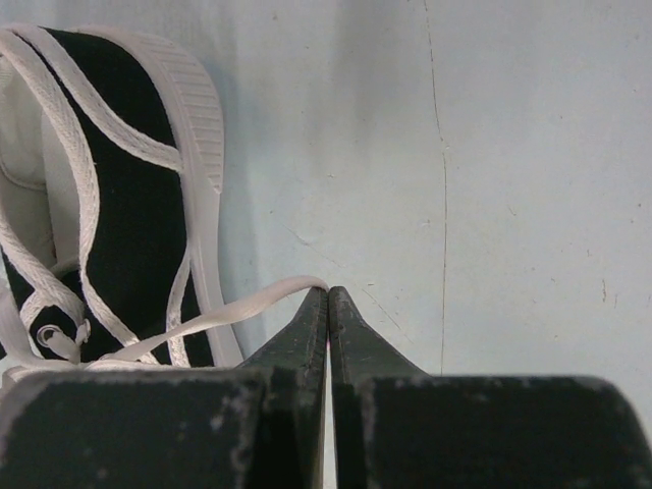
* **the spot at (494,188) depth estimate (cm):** 18.9
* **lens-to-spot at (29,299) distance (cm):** 16.0
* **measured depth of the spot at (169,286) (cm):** 16.3
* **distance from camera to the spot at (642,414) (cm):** 19.0
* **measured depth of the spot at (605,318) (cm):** 18.8
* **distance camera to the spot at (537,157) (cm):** 18.5
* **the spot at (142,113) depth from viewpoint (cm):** 15.4
